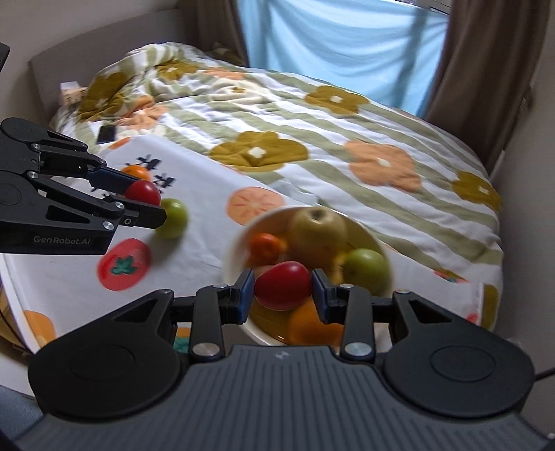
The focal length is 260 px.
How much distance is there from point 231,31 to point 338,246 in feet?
5.69

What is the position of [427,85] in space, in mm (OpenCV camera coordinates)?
(844, -742, 1181)

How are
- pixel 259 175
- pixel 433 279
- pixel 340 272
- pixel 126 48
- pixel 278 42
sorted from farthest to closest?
pixel 278 42 → pixel 126 48 → pixel 259 175 → pixel 433 279 → pixel 340 272

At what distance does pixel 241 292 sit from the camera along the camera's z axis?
0.11 meters

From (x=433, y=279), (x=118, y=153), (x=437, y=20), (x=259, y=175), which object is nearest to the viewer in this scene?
(x=433, y=279)

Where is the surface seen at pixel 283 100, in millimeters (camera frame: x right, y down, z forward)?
(11, -503, 1067)

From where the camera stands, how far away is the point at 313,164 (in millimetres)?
748

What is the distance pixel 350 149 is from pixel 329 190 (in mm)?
236

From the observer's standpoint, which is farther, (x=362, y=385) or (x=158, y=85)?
(x=158, y=85)

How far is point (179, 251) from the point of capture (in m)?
0.32

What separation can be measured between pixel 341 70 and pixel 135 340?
1.65 m

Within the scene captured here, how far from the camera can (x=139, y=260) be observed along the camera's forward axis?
0.30 meters

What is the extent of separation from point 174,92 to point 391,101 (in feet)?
3.99

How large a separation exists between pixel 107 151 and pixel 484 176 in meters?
1.32

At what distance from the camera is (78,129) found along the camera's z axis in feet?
2.64

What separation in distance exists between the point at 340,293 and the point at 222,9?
187.5cm

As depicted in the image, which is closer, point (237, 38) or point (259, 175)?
point (259, 175)

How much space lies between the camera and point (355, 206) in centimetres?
66.5

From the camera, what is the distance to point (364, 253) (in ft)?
0.92

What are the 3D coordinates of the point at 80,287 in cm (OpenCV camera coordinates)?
(-26.8, 9.7, 25.9)

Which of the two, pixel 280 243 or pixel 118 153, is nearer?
pixel 280 243

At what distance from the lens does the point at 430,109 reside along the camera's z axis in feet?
3.76

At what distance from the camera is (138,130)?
0.87 m
